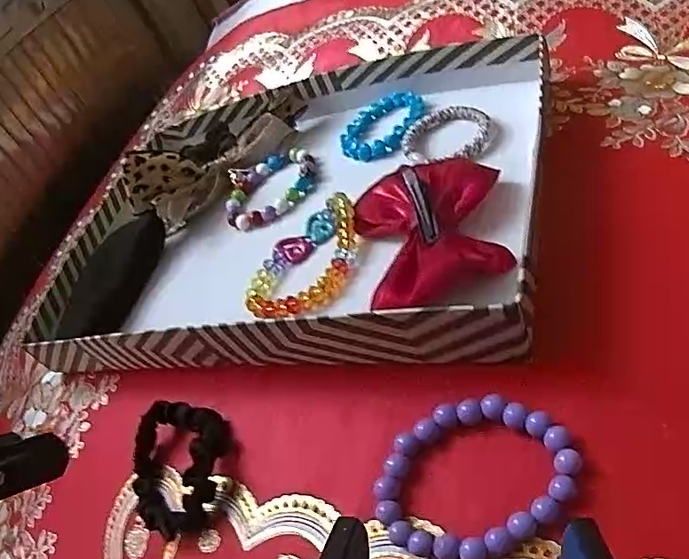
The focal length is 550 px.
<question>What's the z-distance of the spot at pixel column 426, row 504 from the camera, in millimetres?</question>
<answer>Depth: 183 mm.</answer>
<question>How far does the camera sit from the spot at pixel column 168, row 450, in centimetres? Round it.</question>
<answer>Somewhere near 26 cm.</answer>
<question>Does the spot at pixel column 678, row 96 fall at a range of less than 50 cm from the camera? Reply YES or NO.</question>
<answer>YES</answer>
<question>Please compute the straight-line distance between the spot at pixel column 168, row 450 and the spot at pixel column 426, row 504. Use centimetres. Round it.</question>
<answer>Roughly 14 cm in a straight line.</answer>
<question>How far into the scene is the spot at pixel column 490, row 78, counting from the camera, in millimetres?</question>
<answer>The depth is 347 mm.</answer>
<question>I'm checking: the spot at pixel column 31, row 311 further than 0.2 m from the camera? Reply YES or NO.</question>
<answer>YES</answer>
